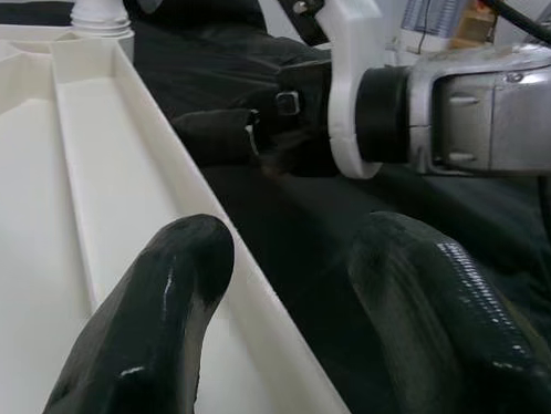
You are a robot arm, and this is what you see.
(1) What depth would a depth sensor at the camera report for point (126, 110), in mm? Tell me briefly.
Solution: That's 262 millimeters.
(2) please estimate depth for point (293, 409)
(Unit: mm) Tell me briefly.
Solution: Its depth is about 118 millimeters.
(3) Compare the depth of point (39, 35) and point (541, 254); which is closer to the camera? Tell me briefly.
Solution: Point (541, 254), it seems.
(4) Is the distance from the camera to point (247, 321) smaller than the distance from the camera to point (455, 149)? Yes or no?
Solution: Yes.
(5) Check: point (104, 140) nearer than 300 millimeters to camera? Yes or no?
Solution: Yes.
